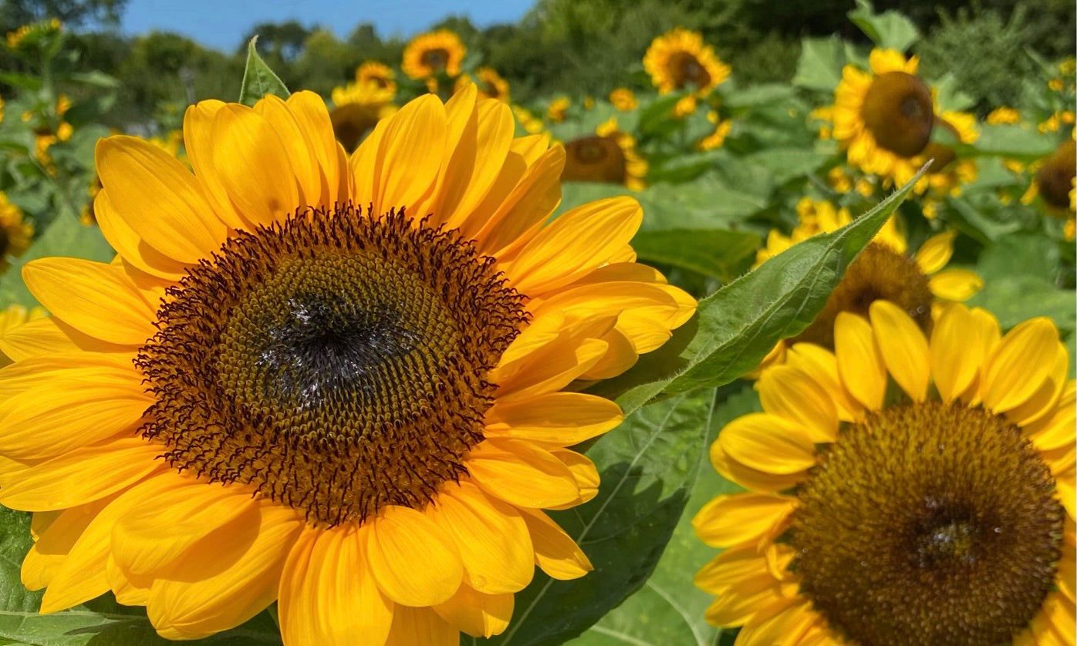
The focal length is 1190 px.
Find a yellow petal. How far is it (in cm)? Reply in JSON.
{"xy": [554, 419], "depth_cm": 31.8}
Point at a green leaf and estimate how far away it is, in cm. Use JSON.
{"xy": [752, 312], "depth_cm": 33.1}
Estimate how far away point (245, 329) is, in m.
0.35
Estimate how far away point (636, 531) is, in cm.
37.3
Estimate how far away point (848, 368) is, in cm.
45.5
